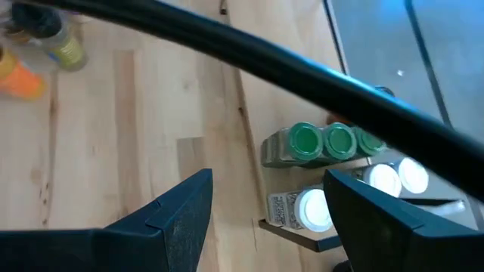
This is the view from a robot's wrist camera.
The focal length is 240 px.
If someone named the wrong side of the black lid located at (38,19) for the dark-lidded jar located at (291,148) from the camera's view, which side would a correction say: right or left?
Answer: Right
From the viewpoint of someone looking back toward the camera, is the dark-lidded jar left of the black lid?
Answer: Yes
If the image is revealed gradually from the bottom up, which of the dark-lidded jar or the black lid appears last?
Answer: The black lid
